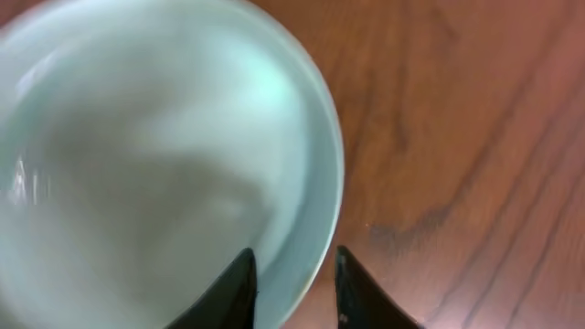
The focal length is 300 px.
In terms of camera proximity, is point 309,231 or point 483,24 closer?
point 309,231

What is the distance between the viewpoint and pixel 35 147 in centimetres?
14.7

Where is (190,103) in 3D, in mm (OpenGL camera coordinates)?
(-51, 30, -151)

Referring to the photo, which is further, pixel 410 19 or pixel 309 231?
pixel 410 19

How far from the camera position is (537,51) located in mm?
168

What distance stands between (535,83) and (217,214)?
0.614 ft

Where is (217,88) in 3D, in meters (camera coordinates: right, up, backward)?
(-0.037, 0.038, -0.151)

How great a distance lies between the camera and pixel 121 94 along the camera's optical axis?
15.0cm

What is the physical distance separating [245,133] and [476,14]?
0.153 m

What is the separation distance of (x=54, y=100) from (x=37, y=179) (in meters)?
0.041

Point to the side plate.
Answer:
(156, 155)

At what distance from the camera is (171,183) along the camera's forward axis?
0.485 feet

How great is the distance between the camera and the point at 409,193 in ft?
0.493

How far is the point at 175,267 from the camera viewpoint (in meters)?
0.142

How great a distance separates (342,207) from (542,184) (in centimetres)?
10.6

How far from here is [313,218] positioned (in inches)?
5.49

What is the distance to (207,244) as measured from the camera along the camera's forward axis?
14.4 cm
